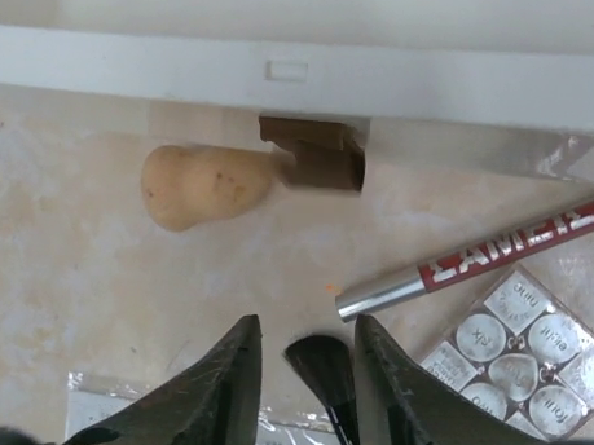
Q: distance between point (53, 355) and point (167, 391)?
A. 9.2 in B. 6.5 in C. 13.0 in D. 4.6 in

A. 9.2 in

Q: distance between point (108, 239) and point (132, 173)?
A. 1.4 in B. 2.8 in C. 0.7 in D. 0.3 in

A. 1.4 in

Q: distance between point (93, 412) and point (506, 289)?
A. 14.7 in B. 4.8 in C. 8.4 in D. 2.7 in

C. 8.4 in

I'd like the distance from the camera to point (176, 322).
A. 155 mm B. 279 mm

B. 279 mm

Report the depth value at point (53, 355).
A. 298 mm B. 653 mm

A. 298 mm

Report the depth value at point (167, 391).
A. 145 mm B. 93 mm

B. 93 mm

